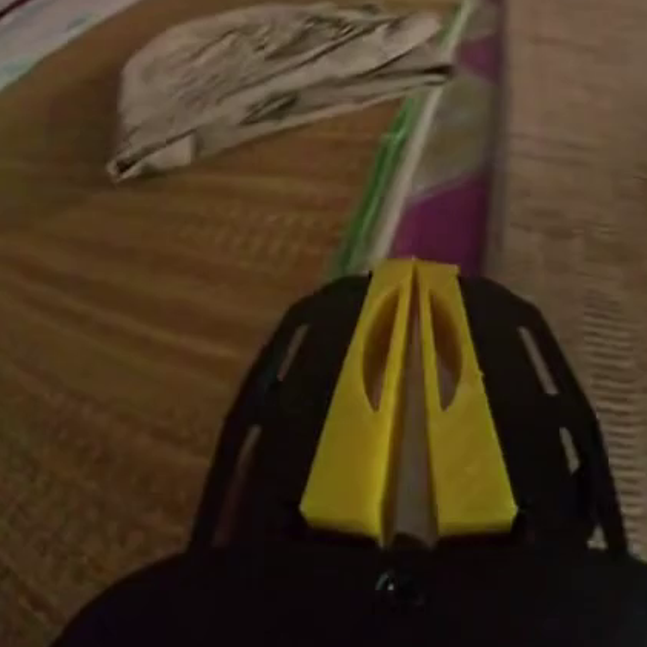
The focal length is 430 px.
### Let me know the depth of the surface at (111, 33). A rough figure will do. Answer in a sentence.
The image puts the surface at (111, 33) at a depth of 85 cm.

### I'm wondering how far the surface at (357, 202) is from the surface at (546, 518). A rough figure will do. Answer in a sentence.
In the real scene, the surface at (546, 518) and the surface at (357, 202) are separated by 31 cm, point to point.

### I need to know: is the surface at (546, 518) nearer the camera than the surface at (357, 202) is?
Yep

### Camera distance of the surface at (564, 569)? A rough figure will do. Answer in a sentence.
The camera is separated from the surface at (564, 569) by 5 cm.

